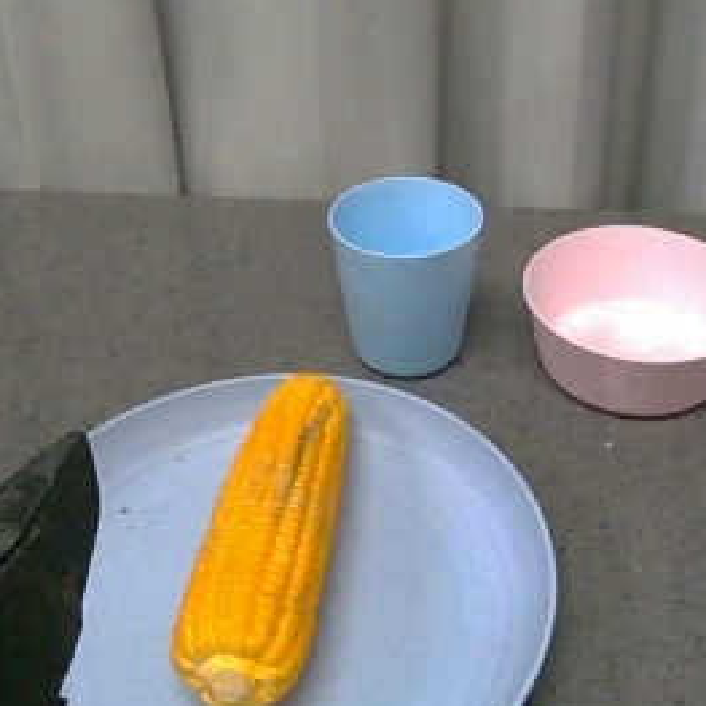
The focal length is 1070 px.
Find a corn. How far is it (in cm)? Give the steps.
Position in the image: (250, 602)
Edge pixels: (209, 527), (328, 562)
Span in the image = sqrt((328 - 209)**2 + (562 - 527)**2) = 124 px
Actual span ~ 4.6 cm
Depth = focal length * actual span / span in the image = 1070 * 4.6 / 124 = 39.7 cm
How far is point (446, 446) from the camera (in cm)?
48.3
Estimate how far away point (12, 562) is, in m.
0.081
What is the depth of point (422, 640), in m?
0.411
